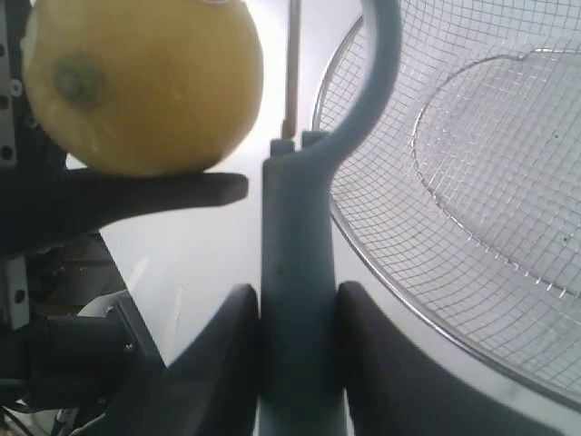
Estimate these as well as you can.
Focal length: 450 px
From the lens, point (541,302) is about 24.4cm away.
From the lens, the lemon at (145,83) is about 9.5cm away.
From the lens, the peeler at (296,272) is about 10.3cm away.
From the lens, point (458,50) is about 32.2cm away.
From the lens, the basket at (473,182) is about 29.1cm away.
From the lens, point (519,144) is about 27.8cm away.
